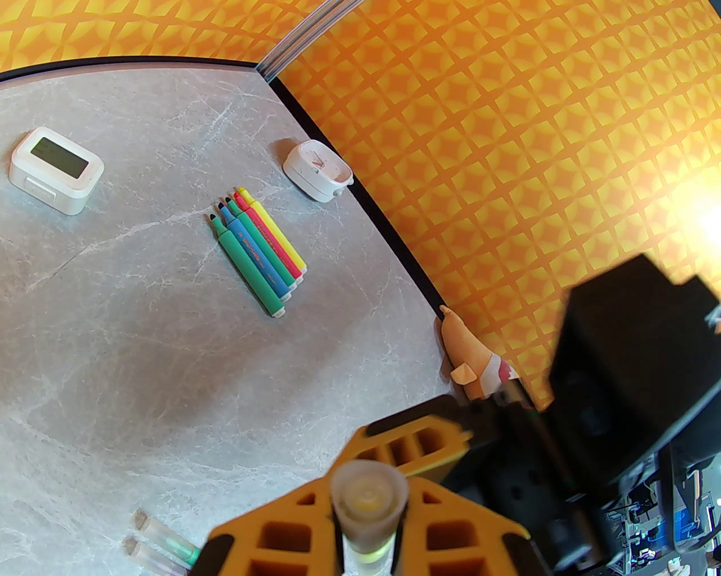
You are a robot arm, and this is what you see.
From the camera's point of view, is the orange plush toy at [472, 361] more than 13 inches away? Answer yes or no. Yes.
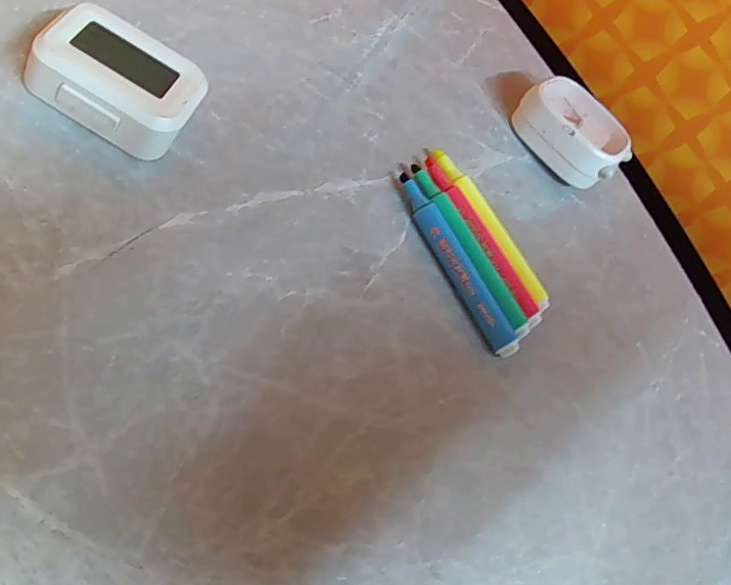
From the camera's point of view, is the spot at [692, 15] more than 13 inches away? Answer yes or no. Yes.
